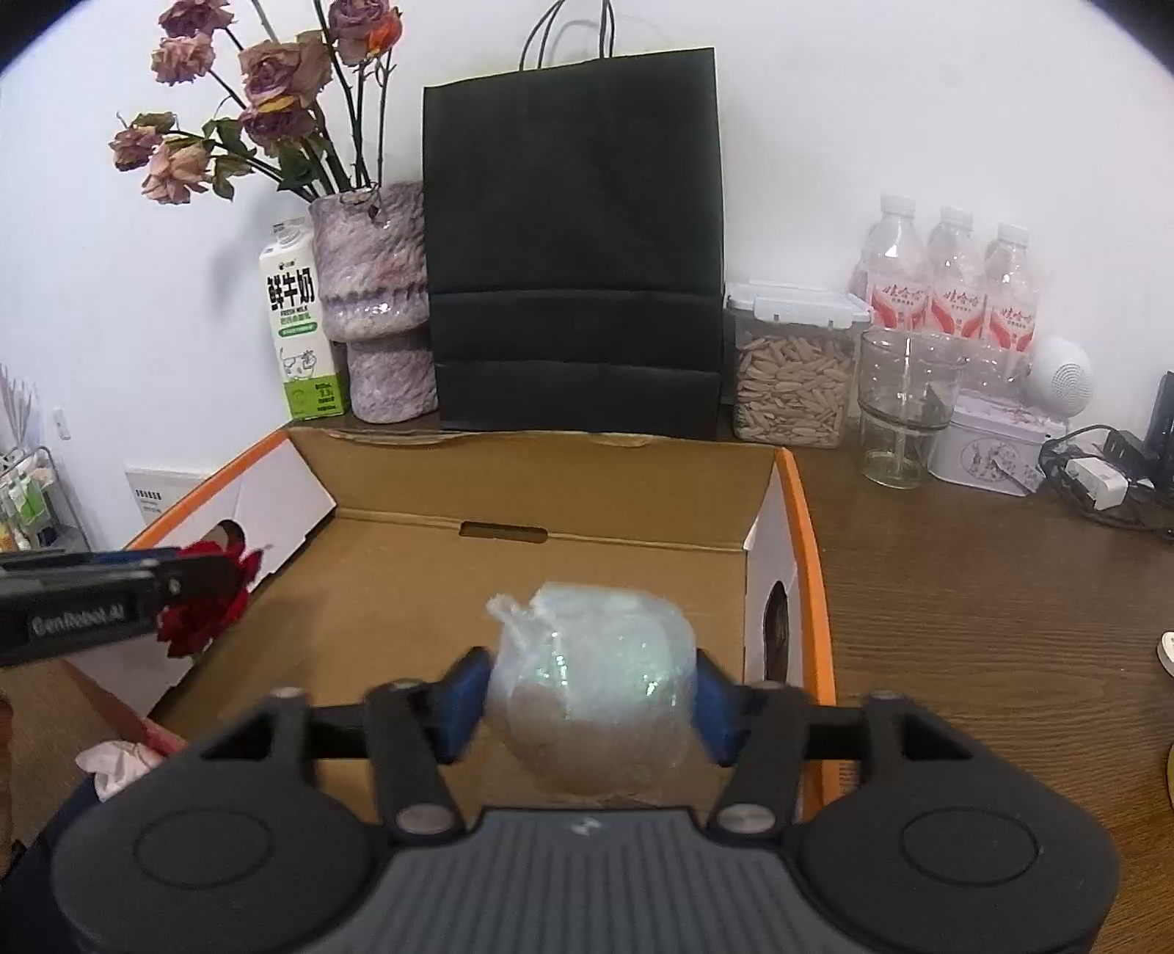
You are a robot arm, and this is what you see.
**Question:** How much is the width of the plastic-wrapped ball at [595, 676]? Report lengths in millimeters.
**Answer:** 46 millimeters, roughly.

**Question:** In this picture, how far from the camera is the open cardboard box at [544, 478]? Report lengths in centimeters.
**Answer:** About 31.9 centimeters from the camera.

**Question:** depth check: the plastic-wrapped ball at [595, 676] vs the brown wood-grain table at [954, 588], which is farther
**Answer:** The brown wood-grain table is further.

